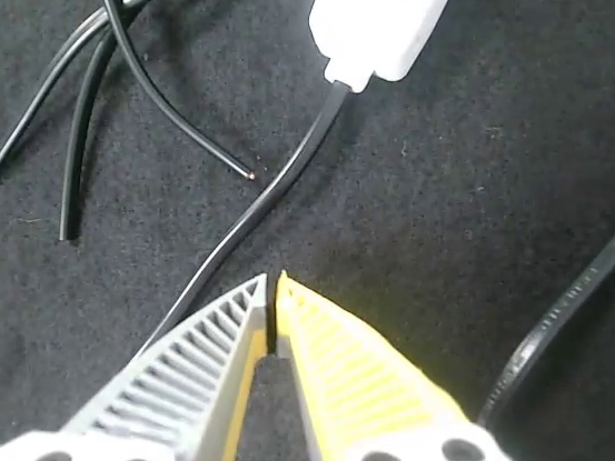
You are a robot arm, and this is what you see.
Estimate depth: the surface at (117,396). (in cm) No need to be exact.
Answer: about 9 cm
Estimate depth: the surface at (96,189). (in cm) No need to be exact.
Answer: about 16 cm
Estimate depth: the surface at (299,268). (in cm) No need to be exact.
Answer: about 14 cm
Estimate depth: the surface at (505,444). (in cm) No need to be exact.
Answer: about 13 cm
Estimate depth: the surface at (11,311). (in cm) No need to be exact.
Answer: about 16 cm
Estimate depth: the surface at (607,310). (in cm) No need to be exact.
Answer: about 13 cm
